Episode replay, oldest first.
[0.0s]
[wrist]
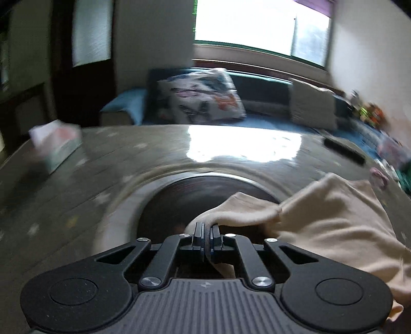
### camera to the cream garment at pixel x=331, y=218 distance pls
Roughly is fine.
0.23m.

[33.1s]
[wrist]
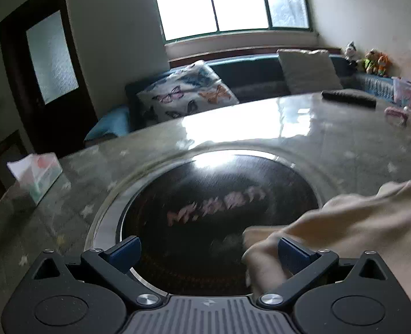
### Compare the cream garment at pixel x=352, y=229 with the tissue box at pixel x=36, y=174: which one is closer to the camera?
The cream garment.

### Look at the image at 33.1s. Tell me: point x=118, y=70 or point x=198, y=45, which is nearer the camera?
Point x=118, y=70.

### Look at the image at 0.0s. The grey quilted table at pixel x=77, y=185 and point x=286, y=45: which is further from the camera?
Point x=286, y=45.

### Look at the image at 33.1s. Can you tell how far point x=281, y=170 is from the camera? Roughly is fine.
0.26m.

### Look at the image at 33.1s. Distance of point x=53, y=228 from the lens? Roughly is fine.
0.24m.

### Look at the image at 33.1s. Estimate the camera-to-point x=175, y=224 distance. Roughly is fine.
0.22m.

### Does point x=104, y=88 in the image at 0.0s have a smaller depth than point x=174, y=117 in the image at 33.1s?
No.

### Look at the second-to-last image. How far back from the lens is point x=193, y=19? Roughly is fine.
1.26m.

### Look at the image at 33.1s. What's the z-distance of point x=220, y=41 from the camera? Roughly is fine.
2.14m.

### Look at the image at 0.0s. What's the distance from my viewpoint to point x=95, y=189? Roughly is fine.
0.27m.

